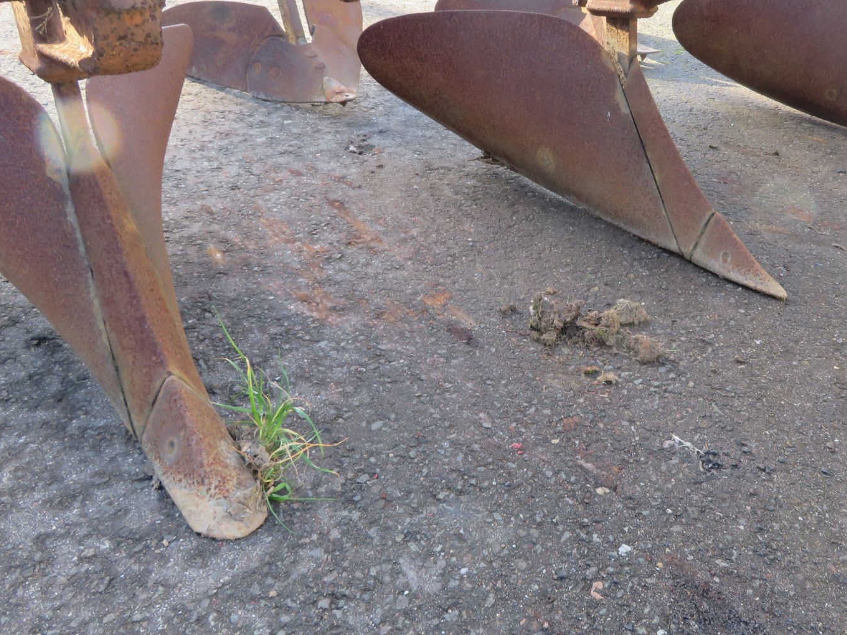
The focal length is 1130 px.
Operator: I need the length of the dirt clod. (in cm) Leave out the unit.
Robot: 12.3
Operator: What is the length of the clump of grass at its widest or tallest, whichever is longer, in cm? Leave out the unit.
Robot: 14.7
